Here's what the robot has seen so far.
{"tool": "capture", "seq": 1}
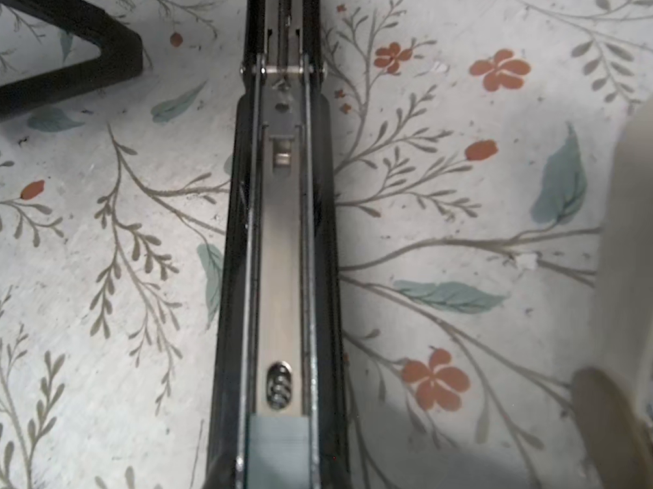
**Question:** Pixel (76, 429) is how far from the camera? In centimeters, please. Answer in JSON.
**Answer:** {"value_cm": 13.0}

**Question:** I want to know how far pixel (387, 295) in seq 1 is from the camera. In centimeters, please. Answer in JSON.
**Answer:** {"value_cm": 13.0}

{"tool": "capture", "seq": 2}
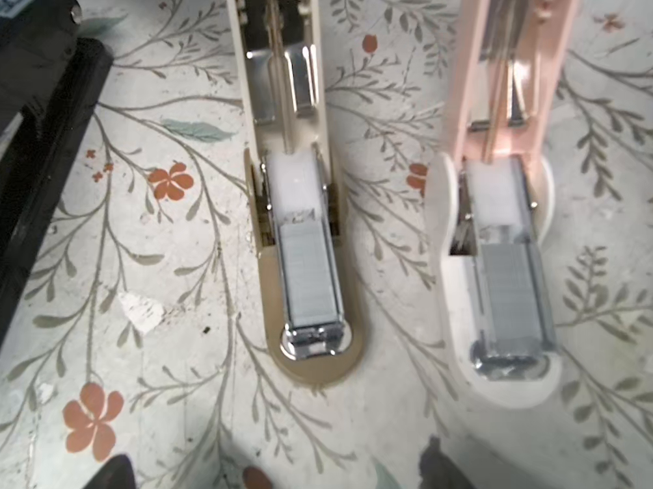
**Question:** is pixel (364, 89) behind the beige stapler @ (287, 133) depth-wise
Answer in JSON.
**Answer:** {"value": true}

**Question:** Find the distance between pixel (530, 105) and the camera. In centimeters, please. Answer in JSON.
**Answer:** {"value_cm": 12.0}

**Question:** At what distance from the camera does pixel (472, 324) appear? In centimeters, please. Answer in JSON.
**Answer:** {"value_cm": 12.3}

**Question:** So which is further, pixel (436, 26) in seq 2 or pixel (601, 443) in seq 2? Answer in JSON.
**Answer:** {"value": "pixel (436, 26) in seq 2"}

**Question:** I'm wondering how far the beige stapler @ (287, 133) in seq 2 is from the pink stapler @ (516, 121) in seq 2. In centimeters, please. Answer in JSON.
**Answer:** {"value_cm": 6.2}

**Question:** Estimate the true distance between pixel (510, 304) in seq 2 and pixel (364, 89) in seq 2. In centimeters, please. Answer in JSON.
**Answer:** {"value_cm": 9.1}

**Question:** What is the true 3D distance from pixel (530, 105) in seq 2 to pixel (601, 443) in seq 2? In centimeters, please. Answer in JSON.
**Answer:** {"value_cm": 8.2}

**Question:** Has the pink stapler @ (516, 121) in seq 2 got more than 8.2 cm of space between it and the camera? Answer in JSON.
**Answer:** {"value": true}

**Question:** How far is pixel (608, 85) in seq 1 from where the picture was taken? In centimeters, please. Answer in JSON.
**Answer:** {"value_cm": 14.2}

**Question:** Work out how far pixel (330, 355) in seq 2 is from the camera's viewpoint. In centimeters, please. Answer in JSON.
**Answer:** {"value_cm": 11.7}

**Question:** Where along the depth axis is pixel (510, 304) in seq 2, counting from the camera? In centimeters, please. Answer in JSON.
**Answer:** {"value_cm": 11.7}

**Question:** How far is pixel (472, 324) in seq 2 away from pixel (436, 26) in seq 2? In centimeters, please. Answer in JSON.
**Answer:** {"value_cm": 11.8}

